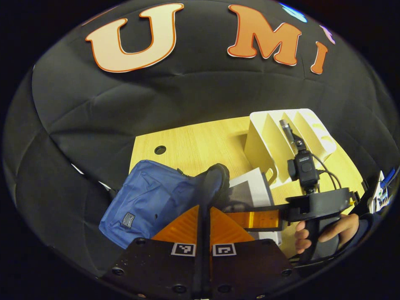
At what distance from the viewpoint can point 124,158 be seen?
701mm

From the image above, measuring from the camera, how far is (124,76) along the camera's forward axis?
1.190ft

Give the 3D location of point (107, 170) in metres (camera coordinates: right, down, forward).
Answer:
(-0.565, 0.137, 0.672)

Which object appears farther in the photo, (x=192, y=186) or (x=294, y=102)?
(x=294, y=102)

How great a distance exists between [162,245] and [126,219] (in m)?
0.306

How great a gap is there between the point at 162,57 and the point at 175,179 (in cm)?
45.9

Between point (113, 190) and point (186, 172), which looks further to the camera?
point (113, 190)

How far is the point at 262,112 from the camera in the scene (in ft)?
1.445

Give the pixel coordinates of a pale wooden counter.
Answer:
(201, 143)

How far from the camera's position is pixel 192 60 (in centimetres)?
36.4

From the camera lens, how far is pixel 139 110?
1.733ft

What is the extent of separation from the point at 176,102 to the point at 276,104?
54.8cm

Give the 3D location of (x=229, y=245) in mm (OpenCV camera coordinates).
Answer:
(19, 68, 62)

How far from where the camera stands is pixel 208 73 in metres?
0.427

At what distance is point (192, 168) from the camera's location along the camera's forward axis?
530 mm

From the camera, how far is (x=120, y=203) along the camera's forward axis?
29.7 centimetres

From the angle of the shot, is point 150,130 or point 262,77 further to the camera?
point 150,130

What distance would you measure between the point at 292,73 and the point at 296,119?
286mm
